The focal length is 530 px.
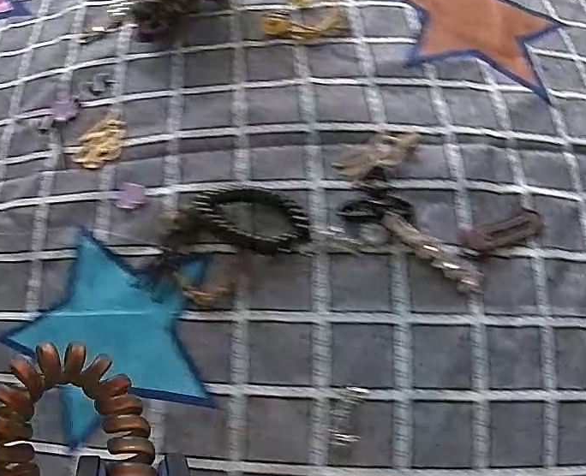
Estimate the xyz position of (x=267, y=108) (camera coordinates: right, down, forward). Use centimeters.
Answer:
(-1.3, -8.3, 33.1)

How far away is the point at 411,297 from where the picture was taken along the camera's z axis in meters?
0.279

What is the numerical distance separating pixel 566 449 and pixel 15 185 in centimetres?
37.8

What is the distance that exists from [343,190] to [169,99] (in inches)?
5.20

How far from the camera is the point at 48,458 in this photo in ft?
0.816

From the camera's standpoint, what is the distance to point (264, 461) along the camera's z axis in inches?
9.71

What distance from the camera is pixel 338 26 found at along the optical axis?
359mm

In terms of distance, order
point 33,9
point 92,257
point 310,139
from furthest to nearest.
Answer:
point 33,9
point 310,139
point 92,257

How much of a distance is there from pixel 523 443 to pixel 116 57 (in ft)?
1.187

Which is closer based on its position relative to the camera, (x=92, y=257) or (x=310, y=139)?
(x=92, y=257)

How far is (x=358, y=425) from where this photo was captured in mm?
253

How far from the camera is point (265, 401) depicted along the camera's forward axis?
25.9 centimetres

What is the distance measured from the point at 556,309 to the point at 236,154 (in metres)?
0.208

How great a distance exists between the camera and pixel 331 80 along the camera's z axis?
0.340 meters

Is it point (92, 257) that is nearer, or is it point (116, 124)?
point (92, 257)

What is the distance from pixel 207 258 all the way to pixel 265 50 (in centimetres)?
15.9

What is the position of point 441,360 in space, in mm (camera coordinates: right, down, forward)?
(80, 59, 264)

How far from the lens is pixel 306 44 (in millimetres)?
355

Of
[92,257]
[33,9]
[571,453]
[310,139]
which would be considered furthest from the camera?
[33,9]

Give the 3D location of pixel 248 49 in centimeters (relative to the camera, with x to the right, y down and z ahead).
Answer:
(-2.3, -13.3, 35.6)

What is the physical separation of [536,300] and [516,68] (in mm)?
167

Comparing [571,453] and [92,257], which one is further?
[92,257]

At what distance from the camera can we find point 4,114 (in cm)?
35.3
